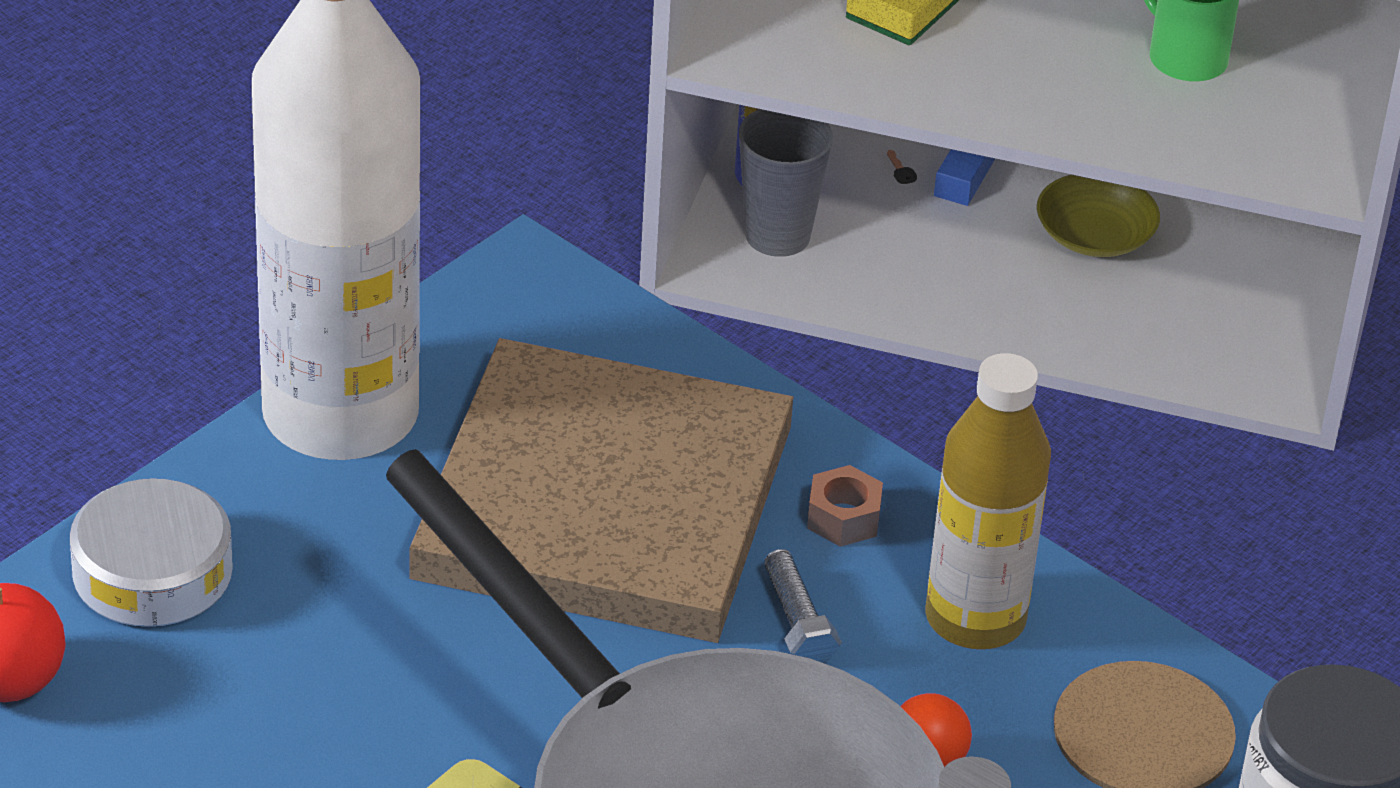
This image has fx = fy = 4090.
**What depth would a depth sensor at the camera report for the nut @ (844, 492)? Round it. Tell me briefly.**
2.3 m, roughly.

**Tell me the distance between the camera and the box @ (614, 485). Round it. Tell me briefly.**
It's about 2.2 m away.

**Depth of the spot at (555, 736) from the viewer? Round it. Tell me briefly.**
Close to 2.0 m.

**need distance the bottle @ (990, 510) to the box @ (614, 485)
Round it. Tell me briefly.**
0.2 m or so.

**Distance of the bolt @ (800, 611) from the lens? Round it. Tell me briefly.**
Around 2.2 m.

